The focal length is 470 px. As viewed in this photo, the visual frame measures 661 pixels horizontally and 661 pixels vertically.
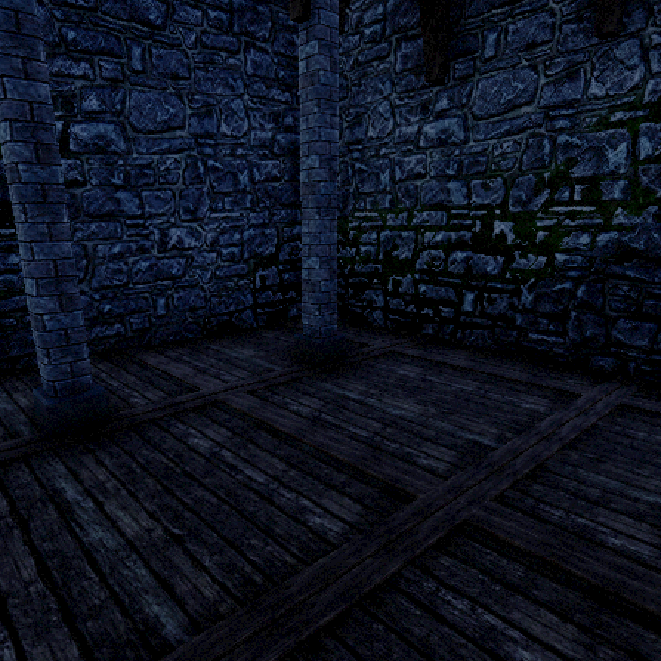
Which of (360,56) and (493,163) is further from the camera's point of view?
(360,56)

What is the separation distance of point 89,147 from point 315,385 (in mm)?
4595

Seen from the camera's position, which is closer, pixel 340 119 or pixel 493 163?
pixel 493 163

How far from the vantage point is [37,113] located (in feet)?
12.4

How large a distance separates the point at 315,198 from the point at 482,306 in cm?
316

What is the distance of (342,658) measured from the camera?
2.03 meters

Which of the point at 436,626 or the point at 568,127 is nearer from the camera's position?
the point at 436,626

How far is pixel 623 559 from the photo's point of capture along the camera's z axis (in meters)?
2.68

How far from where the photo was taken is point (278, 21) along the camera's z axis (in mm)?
8430

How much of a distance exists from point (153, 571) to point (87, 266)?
5.41m

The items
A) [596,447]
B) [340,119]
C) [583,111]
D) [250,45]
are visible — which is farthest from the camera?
[340,119]

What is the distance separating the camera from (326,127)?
590cm

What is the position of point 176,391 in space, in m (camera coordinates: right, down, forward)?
(-1.82, 0.72, 5.42)

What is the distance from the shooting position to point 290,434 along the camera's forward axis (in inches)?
168

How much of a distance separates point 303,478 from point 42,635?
190 centimetres

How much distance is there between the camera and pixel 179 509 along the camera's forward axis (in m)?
3.13

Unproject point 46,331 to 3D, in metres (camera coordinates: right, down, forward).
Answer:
(-2.50, 0.02, 4.03)

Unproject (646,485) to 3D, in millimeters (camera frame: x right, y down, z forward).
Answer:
(2302, 1146, 3531)

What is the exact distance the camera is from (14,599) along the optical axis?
90.8 inches

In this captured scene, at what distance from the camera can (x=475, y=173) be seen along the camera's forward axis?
7253 millimetres

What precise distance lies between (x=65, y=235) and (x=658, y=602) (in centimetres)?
480

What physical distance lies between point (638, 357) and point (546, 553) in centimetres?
407

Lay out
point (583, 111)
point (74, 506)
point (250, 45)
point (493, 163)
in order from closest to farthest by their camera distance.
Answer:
point (74, 506)
point (583, 111)
point (493, 163)
point (250, 45)
